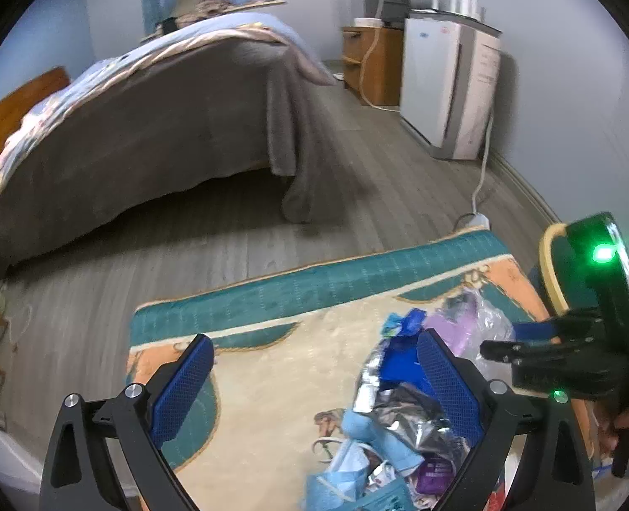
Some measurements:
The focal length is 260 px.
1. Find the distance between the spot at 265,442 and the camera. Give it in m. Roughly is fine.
It's roughly 0.18 m from the lens.
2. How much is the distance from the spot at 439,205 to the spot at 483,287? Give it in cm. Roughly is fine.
Roughly 52 cm.
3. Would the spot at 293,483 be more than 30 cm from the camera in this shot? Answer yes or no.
No.
